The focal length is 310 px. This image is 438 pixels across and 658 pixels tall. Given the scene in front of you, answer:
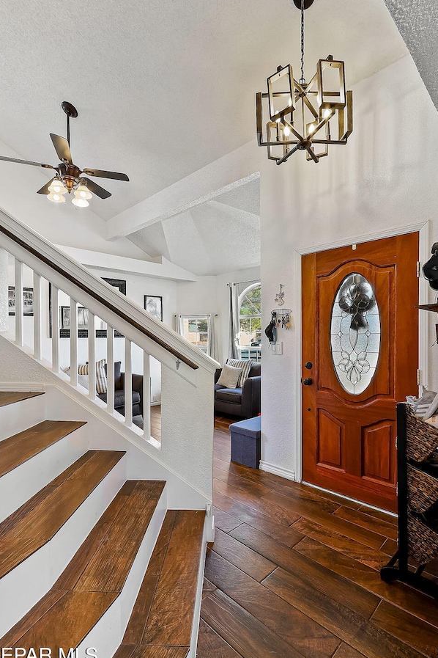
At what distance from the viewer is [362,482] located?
8.02ft

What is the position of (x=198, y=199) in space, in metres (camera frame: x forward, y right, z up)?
(3.95, -0.25, 1.61)

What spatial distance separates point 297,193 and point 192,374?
1944 millimetres

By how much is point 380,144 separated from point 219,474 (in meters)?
3.06

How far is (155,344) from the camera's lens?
1924 mm

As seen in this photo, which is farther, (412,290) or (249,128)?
(249,128)

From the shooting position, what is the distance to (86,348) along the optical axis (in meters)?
5.53

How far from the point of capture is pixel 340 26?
7.25 feet

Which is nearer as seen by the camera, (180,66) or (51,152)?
(180,66)

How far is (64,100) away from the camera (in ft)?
11.7

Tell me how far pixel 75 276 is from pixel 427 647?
2463mm

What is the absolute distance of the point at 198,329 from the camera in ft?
22.9

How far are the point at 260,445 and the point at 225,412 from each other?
2231 millimetres

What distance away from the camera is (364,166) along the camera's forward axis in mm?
2444

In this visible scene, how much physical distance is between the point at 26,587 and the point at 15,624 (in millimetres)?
93

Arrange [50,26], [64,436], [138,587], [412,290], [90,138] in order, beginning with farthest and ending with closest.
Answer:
[90,138] → [50,26] → [412,290] → [64,436] → [138,587]

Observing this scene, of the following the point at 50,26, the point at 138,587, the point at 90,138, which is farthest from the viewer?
the point at 90,138

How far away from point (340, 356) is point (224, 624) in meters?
1.91

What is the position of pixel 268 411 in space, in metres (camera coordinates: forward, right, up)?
(3.04, 0.48, -0.81)

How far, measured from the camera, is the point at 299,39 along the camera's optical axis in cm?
237

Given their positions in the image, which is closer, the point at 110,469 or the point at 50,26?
the point at 110,469

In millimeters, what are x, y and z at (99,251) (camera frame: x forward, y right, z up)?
(5735, -2170, 1405)

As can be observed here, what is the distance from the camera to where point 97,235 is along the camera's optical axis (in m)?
5.72
